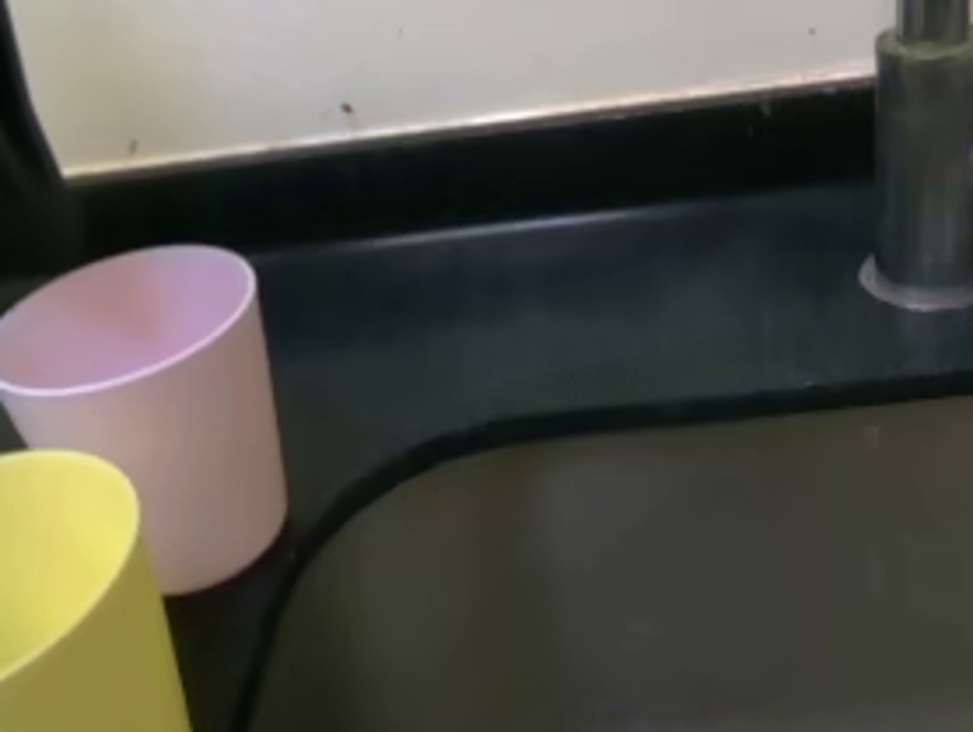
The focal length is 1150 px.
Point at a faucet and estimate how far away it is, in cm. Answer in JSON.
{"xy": [971, 145], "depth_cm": 38.5}
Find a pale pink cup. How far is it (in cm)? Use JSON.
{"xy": [169, 390], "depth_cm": 30.8}
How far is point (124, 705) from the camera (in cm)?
23.4
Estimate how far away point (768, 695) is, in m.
0.363
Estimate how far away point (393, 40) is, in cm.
49.1
